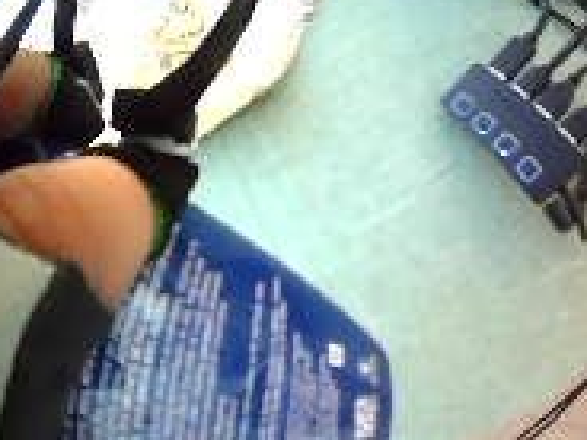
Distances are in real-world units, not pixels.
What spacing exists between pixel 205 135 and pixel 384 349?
239 millimetres

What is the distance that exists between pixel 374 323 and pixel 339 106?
16.0 centimetres

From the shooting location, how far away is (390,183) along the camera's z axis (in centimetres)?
16.5

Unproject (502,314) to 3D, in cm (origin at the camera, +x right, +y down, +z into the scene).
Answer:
(13.8, 6.2, 12.8)

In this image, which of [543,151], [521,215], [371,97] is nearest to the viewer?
[543,151]

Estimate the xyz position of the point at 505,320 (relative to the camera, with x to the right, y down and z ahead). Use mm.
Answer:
(141, 66, 127)

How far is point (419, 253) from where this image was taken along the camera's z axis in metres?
0.15

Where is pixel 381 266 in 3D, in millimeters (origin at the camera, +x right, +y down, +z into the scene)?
(58, 31, 166)

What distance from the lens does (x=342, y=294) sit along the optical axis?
0.18 m

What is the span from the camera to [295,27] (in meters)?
0.20

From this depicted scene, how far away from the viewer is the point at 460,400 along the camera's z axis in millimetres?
134

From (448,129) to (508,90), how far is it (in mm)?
52

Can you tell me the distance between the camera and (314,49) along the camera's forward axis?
0.19m

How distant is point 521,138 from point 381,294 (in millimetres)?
133

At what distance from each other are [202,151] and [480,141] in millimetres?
231

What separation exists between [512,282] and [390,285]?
0.09 m

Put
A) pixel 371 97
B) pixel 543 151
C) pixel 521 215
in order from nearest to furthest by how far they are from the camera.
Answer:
pixel 543 151 < pixel 521 215 < pixel 371 97

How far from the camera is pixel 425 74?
0.15 metres

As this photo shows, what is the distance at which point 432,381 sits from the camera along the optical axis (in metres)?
0.15

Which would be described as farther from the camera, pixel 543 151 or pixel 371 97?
pixel 371 97

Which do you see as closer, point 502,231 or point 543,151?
point 543,151

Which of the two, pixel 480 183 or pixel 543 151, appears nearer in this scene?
pixel 543 151

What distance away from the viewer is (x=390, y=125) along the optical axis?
0.17m
